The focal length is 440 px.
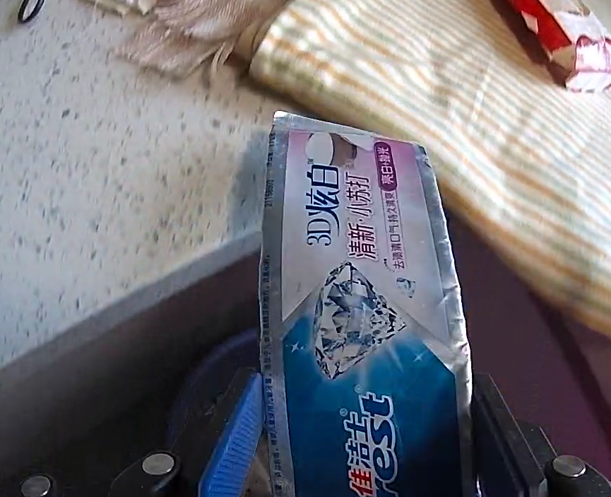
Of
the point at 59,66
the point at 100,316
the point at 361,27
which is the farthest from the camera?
the point at 361,27

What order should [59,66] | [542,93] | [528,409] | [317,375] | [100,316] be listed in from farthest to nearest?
[528,409]
[542,93]
[59,66]
[100,316]
[317,375]

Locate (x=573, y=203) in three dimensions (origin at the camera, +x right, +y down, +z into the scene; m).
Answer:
(0.146, -0.027, 0.208)

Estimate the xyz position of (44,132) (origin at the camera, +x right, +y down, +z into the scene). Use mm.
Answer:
(-115, -51, 162)

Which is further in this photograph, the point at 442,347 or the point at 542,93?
the point at 542,93

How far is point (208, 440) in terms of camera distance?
8.1cm

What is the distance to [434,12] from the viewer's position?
23.3cm

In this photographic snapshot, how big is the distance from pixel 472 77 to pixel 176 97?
0.16 meters

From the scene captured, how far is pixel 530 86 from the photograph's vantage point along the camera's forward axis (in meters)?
0.23

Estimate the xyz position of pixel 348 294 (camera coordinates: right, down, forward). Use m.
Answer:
(0.011, 0.011, 0.109)

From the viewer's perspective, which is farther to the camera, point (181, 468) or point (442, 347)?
point (442, 347)

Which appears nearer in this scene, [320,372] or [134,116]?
[320,372]

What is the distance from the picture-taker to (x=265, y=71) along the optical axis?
7.07 inches

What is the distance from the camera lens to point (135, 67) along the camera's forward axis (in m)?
0.18

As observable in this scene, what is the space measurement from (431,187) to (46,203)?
0.14m

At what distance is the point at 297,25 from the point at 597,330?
0.736ft

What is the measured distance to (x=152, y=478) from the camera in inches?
2.70

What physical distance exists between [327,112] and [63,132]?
118 mm

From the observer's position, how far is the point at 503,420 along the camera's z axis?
0.273 ft

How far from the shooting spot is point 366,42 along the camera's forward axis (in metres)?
0.20

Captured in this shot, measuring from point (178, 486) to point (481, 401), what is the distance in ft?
0.23

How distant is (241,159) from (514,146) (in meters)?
0.14

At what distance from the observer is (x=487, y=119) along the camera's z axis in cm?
21.0
